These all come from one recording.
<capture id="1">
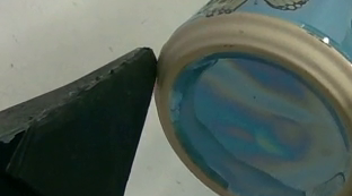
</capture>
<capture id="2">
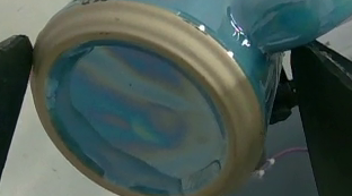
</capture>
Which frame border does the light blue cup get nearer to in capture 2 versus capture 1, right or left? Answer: left
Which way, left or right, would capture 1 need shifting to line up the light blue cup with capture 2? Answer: left
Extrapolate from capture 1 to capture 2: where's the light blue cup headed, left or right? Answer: left
